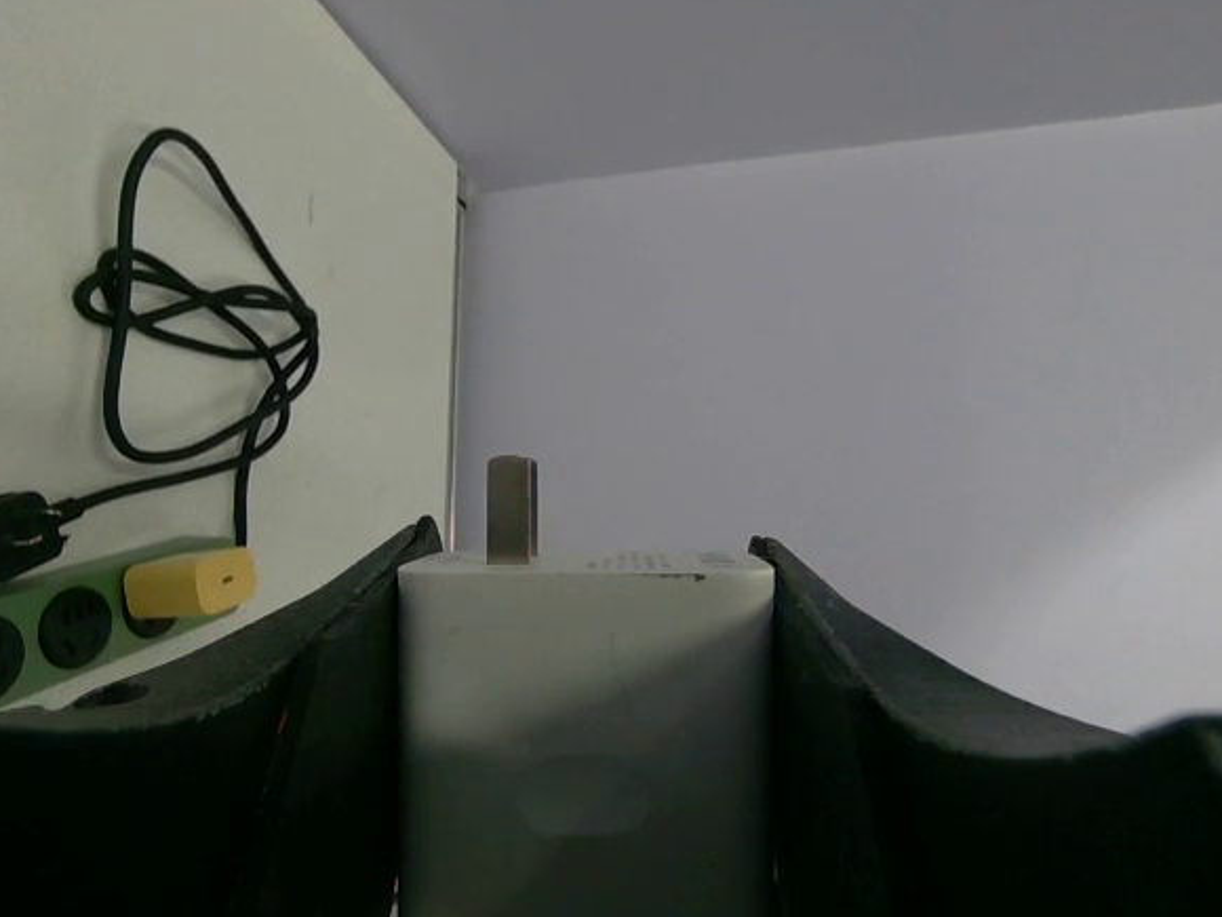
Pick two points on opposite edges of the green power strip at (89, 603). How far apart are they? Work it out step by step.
Real size ≈ 4.7 cm
Edges: (80, 566), (105, 662)
Size in pixels = sqrt((105 - 80)^2 + (662 - 566)^2) = 99 px
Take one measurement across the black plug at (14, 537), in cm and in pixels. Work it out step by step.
Real size ≈ 3.6 cm
Edges: (14, 494), (14, 576)
Size in pixels = 576 - 494 = 82 px
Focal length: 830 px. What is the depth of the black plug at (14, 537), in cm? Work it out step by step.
Depth = focal length * real size / size in pixels = 830 * 3.6 / 82 = 36.4 cm
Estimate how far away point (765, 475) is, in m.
0.830
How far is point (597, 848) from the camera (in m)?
0.115
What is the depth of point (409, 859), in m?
0.115
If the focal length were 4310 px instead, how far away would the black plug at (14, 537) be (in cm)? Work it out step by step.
Depth = focal length * real size / size in pixels = 4310 * 3.6 / 82 = 189.2 cm
